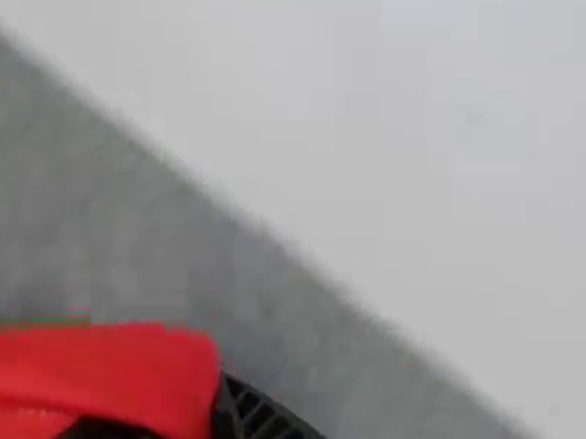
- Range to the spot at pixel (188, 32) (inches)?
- 10.6 in.
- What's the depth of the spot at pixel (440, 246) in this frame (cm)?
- 31.1 cm.
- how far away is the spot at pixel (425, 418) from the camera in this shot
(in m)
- 0.337 m.
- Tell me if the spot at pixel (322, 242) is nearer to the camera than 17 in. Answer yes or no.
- Yes.
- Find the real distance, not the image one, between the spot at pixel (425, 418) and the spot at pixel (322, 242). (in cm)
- 10.3 cm.
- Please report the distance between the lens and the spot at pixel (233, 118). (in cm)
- 29.3 cm.
